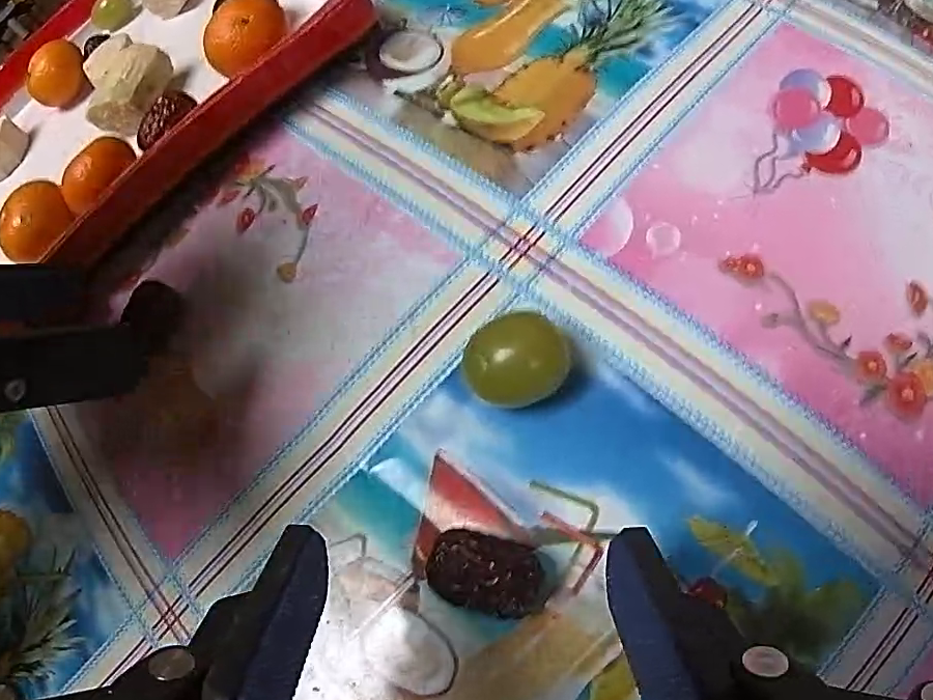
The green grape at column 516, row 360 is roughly 2.5 cm across.
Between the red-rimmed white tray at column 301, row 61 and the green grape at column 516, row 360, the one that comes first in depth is the green grape.
